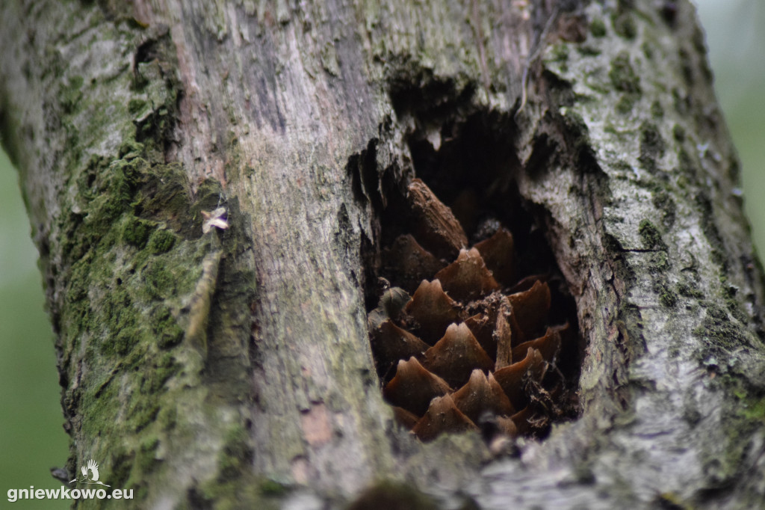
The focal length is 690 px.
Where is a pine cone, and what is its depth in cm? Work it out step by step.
Position in the image: (462, 330)
Opposite edges: (409, 186), (508, 434)
Apparent size = sqrt((508 - 409)^2 + (434 - 186)^2) = 267 px
Physical size: about 6.0 cm
Depth = focal length * physical size / apparent size = 690 * 6.0 / 267 = 15.5 cm
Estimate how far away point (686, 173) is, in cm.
16.6
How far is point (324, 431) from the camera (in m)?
0.112
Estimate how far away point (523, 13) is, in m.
0.188
